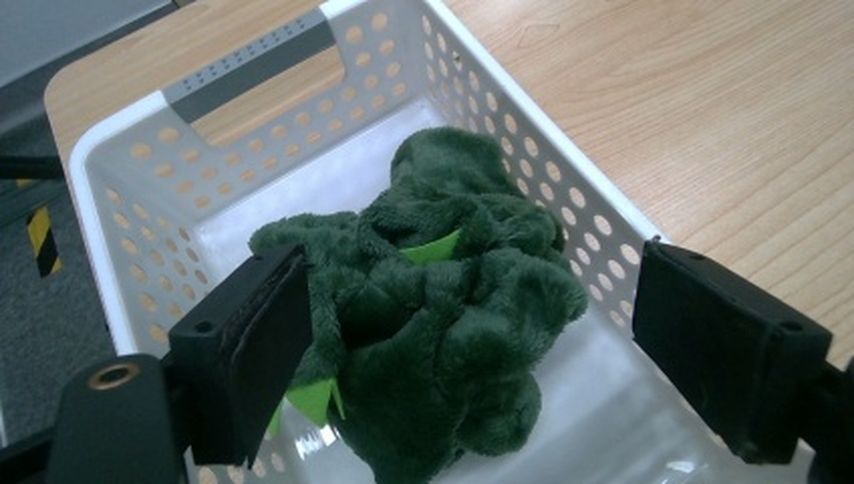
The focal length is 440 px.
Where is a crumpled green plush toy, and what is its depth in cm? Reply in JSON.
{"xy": [444, 311], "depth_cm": 13.2}
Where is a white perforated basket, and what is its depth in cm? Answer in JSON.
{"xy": [131, 172], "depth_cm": 20.0}
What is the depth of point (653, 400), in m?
0.188
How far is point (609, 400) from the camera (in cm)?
19.0
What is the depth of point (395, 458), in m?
0.141
